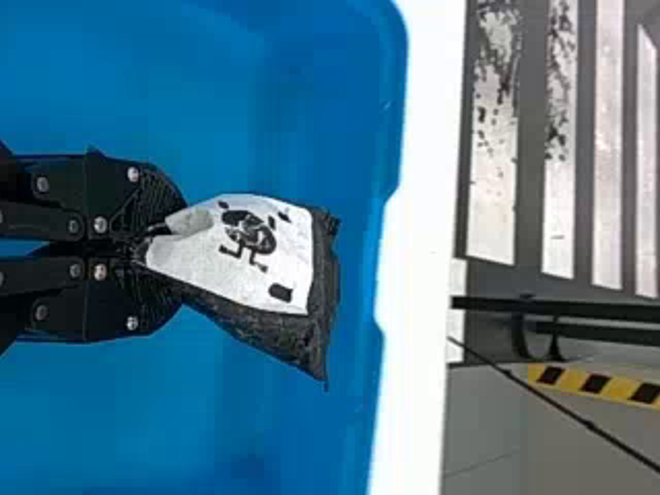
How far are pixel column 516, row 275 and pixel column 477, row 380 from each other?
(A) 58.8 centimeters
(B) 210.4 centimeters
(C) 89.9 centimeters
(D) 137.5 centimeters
(A)
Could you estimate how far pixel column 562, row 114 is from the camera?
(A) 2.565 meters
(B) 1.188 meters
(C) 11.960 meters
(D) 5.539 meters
(A)
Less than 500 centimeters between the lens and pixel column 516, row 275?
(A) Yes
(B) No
(A)
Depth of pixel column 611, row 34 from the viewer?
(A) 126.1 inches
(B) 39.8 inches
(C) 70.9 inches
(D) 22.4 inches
(A)
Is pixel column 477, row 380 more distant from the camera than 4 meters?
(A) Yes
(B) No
(B)
